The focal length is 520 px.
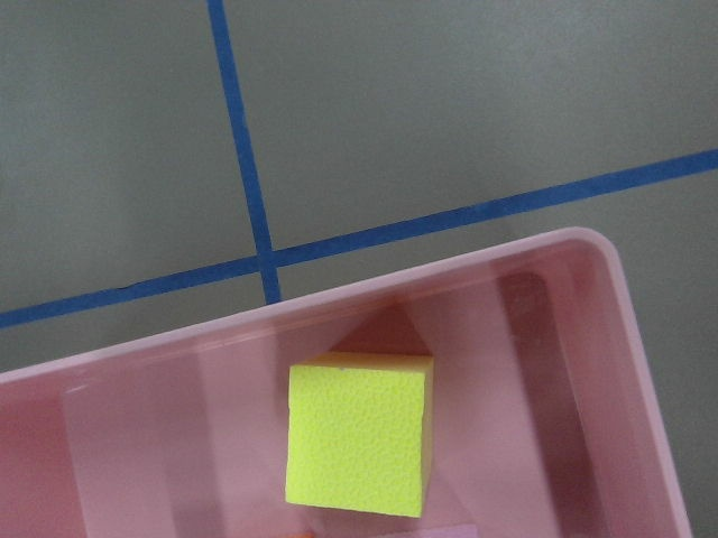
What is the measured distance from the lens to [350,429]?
0.22 m

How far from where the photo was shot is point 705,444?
25.6 centimetres

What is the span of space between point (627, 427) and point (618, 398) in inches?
0.43

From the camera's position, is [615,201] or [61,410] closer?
[615,201]

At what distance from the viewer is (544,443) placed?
0.877 feet

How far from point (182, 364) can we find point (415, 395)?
0.519 feet

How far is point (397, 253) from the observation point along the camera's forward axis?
0.29m

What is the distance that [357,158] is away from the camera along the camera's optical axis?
0.29 metres

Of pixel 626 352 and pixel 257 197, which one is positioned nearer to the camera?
pixel 626 352

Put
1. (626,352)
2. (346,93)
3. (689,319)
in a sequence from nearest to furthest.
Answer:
(626,352), (689,319), (346,93)

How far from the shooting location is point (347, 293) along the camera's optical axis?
188 millimetres

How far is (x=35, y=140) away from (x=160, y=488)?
0.780ft

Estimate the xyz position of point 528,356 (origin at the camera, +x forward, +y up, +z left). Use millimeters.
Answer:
(270, -47, -88)

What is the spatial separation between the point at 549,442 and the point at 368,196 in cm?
16.2

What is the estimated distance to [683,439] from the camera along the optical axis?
258 mm

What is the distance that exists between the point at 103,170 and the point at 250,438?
0.627ft

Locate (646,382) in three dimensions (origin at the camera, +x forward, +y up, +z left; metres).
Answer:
(0.168, -0.038, -0.093)

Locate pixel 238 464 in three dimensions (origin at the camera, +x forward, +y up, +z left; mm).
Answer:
(301, -115, 70)

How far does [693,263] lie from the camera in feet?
0.85

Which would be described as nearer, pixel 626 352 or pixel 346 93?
pixel 626 352

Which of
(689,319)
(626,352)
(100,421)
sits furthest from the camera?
(100,421)

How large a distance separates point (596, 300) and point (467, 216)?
9.9cm

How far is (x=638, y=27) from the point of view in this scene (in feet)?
0.87
